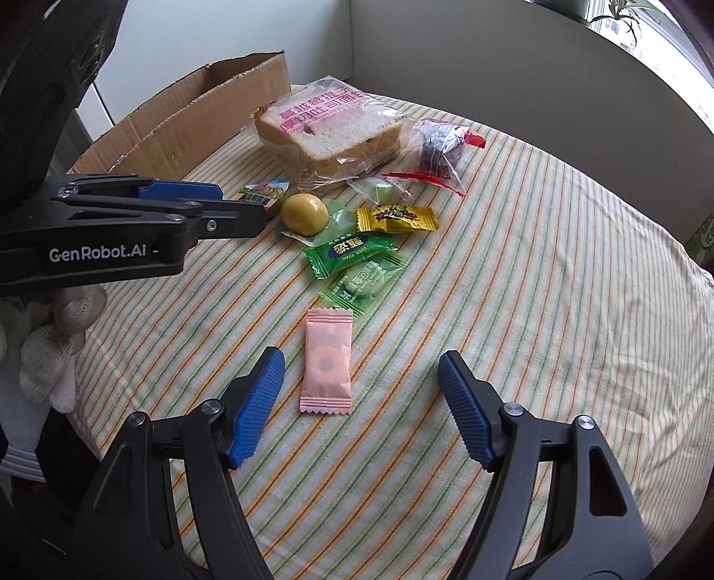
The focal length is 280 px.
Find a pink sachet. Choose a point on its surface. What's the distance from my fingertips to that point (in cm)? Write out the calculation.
Where the fingertips would meet: at (360, 357), depth ≈ 12.9 cm
Pink sachet: at (327, 362), depth ≈ 11.8 cm
Ahead = object depth − fingertip depth = 11.8 − 12.9 = -1.1 cm
Right of the fingertips ≈ -1.5 cm
Down from the fingertips ≈ 0.0 cm
Straight-line distance = √(ahead² + right² + down²) = √((-1.1)² + (-1.5)² + 0.0²) = 1.9 cm
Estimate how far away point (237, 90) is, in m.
0.20
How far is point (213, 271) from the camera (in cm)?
14.9
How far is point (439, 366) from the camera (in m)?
0.11
